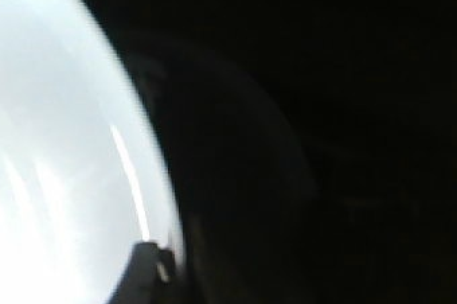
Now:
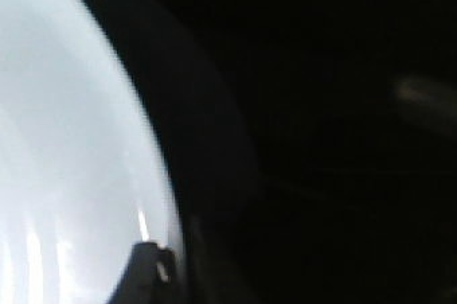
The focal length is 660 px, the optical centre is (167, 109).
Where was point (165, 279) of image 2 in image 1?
on the gripper
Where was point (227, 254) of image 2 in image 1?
on the gripper
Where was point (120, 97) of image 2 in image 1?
moved
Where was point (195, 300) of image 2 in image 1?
on the gripper
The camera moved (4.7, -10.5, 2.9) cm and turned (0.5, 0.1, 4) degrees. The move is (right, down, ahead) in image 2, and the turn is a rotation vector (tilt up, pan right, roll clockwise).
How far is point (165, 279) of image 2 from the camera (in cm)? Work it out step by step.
Same point in image 1: it moves with the camera, so can't triangulate
Estimated depth ≈ 10.1 cm
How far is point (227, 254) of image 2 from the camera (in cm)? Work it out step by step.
Same point in image 1: it moves with the camera, so can't triangulate
Estimated depth ≈ 9.8 cm
